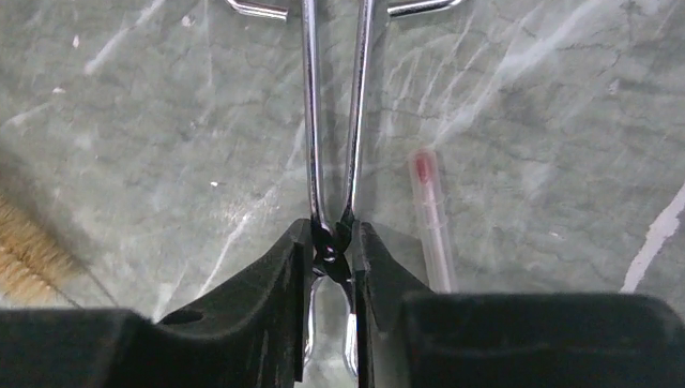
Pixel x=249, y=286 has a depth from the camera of 93 mm.
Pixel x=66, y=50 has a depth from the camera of 166 mm.
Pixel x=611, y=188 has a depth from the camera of 128 mm.
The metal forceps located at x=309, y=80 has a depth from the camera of 140 mm.
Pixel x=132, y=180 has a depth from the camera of 175 mm.
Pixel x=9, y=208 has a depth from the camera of 184 mm.
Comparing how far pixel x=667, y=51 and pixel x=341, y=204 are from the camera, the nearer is pixel x=667, y=51.
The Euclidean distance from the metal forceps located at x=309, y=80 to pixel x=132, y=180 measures 82 mm.
